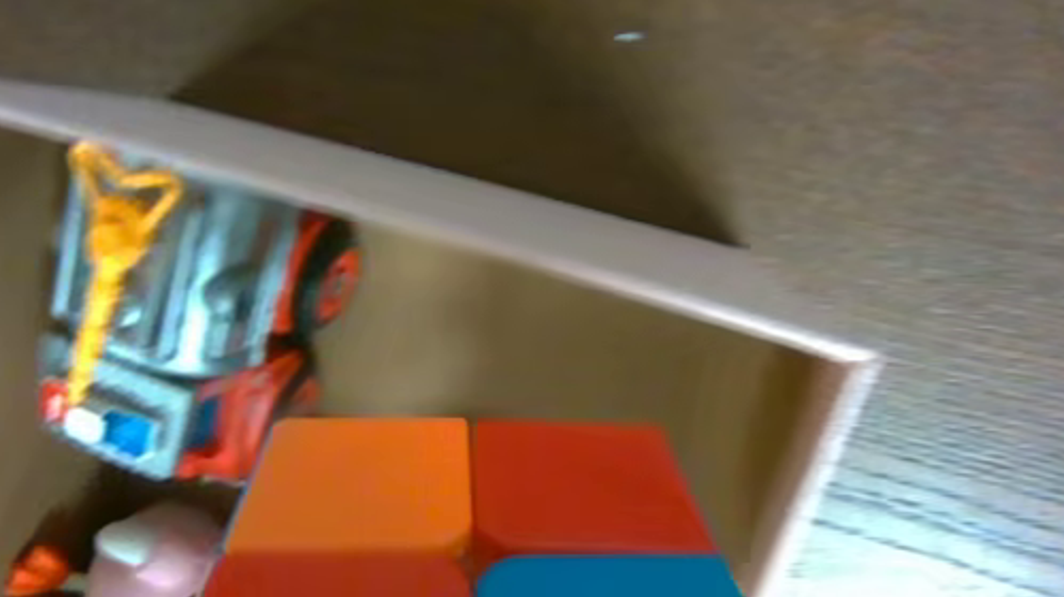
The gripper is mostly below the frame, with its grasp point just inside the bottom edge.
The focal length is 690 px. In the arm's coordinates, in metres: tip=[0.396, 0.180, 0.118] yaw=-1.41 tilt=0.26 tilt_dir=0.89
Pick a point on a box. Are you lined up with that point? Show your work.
Box: pixel (546, 310)
Where the gripper would land: (544, 352)
Error right in the image ≈ 0.000 m
Error up in the image ≈ 0.013 m
Image right, in the arm's axes = (cos(yaw), sin(yaw)) = (cos(-1.41), sin(-1.41)) = (0.160, -0.987)
Image up, in the arm's axes = (-sin(yaw), cos(yaw)) = (0.987, 0.160)
Move = error right × image right + error up × image up = 0.000 × (0.160, -0.987) + 0.013 × (0.987, 0.160) = (0.013, 0.002) m
New position = tip + move = (0.396, 0.180) + (0.013, 0.002) = (0.409, 0.182) m
Length of the move = √(0.013² + 0.002²) = 0.013 m
Lined up (within 0.02 m)? 0.013 < 0.02, so yes
